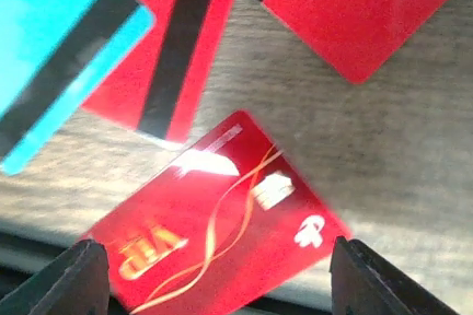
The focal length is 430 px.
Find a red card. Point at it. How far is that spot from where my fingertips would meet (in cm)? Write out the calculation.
Where the fingertips would meet: pixel (219, 266), depth: about 9.5 cm
Red card: pixel (228, 222), depth: about 14.1 cm
Ahead = object depth - fingertip depth = 14.1 - 9.5 = 4.6 cm
Right of the fingertips: about 0.4 cm
Down from the fingertips: about 0.2 cm
Straight-line distance = sqrt(ahead^2 + right^2 + down^2) = sqrt(4.6^2 + 0.4^2 + 0.2^2) = 4.6 cm
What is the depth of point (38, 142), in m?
0.155
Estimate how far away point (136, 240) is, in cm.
15.3
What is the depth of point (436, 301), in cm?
6.5
